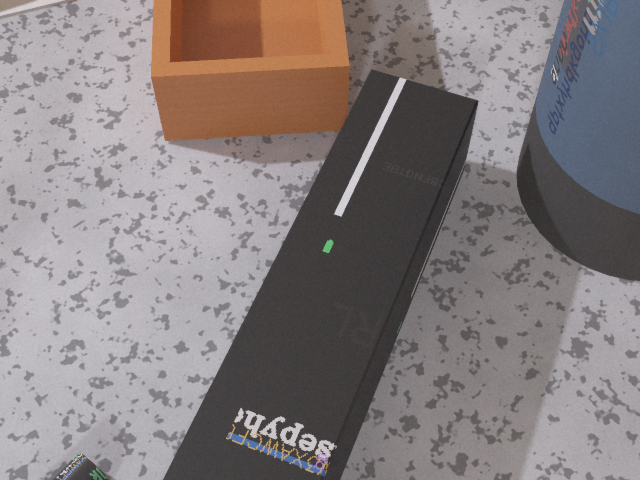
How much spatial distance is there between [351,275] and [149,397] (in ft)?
0.276

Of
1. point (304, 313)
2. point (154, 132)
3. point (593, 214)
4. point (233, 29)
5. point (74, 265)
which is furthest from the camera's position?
point (233, 29)

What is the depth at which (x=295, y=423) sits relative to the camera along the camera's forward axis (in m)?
0.265

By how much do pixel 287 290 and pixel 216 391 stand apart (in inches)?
1.56

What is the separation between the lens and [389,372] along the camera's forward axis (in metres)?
0.321

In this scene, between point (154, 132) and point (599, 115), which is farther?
point (154, 132)

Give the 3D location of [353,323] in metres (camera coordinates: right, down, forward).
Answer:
(0.010, 0.026, 0.283)

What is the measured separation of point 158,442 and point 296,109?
0.140 metres

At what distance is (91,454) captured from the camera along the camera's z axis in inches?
12.00

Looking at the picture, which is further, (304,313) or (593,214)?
(593,214)

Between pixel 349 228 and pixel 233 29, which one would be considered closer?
pixel 349 228

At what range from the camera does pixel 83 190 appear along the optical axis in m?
0.364

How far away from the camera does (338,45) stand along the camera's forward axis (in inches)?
13.92

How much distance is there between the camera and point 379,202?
1.010 feet

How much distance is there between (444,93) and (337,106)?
50mm

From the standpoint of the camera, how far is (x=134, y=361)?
0.323 meters

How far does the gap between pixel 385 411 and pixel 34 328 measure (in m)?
0.129

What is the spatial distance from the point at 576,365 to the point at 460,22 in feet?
0.563

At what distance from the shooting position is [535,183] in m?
0.343

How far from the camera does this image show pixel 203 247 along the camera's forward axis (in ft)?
1.147

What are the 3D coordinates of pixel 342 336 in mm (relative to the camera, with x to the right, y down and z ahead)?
(7, 29, 280)

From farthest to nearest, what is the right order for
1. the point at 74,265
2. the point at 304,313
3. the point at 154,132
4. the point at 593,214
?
the point at 154,132, the point at 74,265, the point at 593,214, the point at 304,313

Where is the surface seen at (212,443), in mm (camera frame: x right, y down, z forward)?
(-31, 58, 262)
